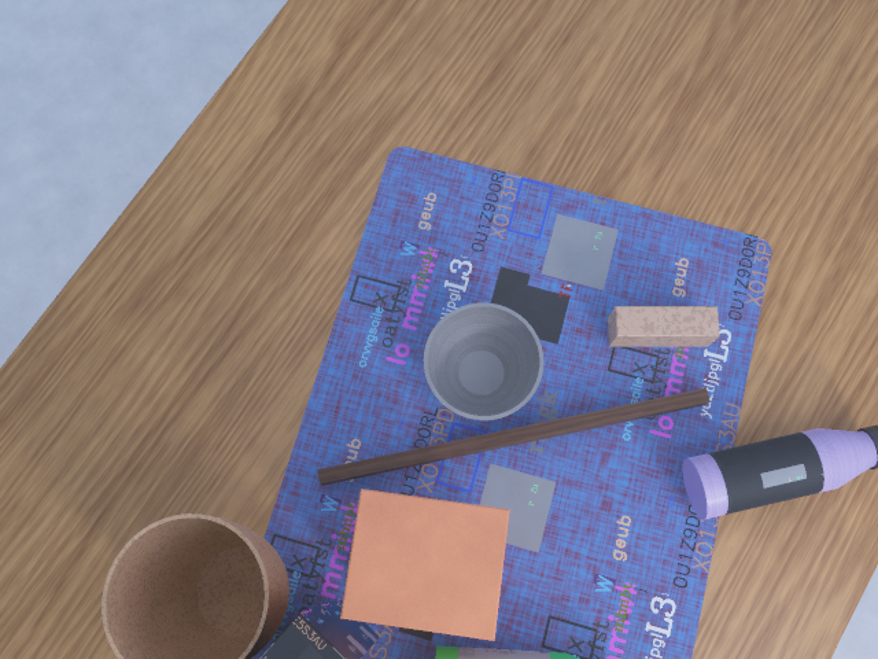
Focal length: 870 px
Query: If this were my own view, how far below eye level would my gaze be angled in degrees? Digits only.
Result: 75
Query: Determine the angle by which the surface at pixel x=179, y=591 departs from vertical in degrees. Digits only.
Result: 12
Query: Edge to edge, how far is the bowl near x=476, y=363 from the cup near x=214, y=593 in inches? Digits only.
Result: 5.9
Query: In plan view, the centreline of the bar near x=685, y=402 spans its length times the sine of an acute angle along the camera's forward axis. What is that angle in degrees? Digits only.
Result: 12
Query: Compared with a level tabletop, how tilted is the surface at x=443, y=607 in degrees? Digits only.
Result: 0
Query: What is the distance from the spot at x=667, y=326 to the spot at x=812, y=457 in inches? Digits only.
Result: 5.3
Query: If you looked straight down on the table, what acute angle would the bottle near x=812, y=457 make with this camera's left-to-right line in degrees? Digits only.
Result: 13
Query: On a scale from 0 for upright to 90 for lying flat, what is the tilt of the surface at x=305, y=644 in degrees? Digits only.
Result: 90
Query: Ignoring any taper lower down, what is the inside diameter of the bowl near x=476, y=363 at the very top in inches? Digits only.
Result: 3.2
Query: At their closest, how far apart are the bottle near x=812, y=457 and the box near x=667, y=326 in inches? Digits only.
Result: 3.1
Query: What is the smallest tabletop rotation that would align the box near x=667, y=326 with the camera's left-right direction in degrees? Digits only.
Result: 0
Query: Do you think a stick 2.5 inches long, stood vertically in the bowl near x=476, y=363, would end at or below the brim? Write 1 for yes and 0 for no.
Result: 0
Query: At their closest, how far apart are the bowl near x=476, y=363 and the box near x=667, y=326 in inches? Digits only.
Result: 2.3
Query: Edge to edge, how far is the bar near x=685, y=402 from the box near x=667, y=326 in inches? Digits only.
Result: 1.4
